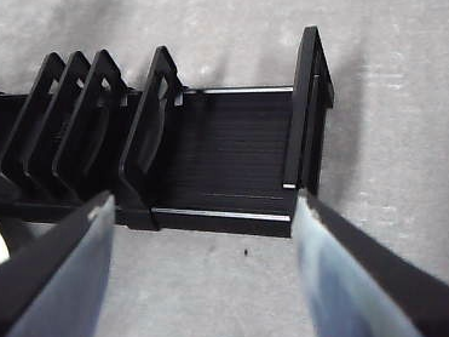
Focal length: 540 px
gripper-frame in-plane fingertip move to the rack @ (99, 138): left by 8.0 centimeters, then down by 10.5 centimeters
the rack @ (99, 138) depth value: 41.4 centimeters
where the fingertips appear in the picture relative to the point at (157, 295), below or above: above
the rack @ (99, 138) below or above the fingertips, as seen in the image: above
